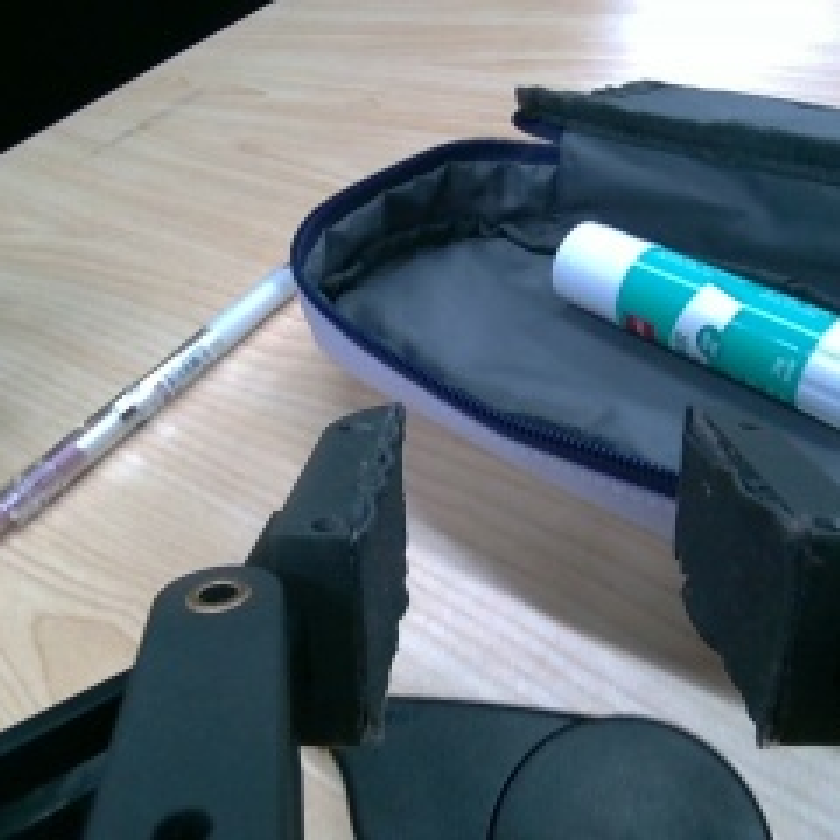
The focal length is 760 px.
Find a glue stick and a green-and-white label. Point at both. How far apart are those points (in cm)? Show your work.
Glue stick: at (789, 348), depth ≈ 18.6 cm
Green-and-white label: at (747, 330), depth ≈ 19.2 cm
Gap across the image ≈ 0.9 cm
Depth gap = 19.2 − 18.6 = 0.6 cm
Distance = √(gap across the image² + depth gap²) = √(0.9² + 0.6²) = 1.1 cm
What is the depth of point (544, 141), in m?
0.268
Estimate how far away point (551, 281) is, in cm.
25.0
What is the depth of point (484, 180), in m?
0.266
